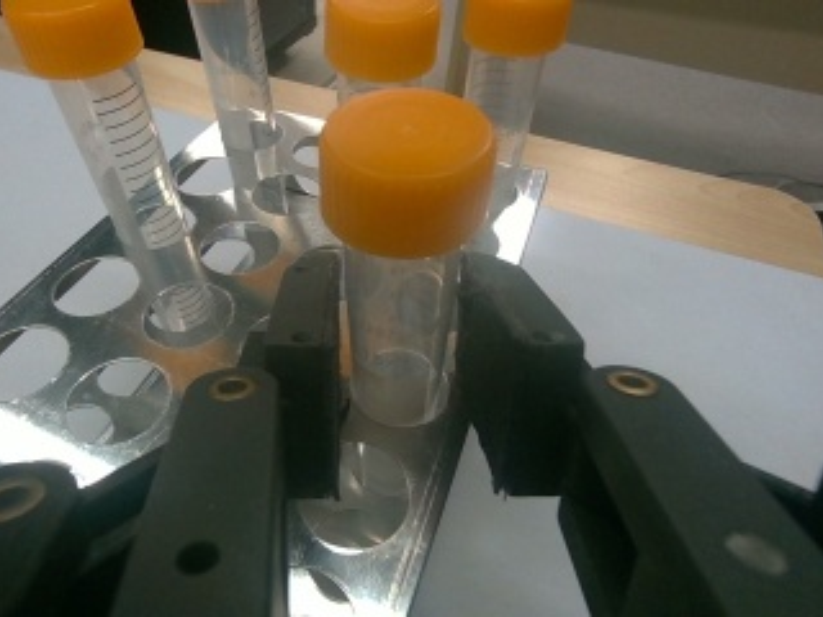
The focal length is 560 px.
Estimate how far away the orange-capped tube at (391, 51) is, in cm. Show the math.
Physical size ≈ 2.0 cm
Edge pixels: (325, 51), (435, 51)
Size in the image = 435 - 325 = 110 px
Depth = focal length × physical size / size in the image = 560 × 2.0 / 110 = 10.2 cm
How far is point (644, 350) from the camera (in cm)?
21.2
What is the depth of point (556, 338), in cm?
7.5
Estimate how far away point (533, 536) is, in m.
0.164
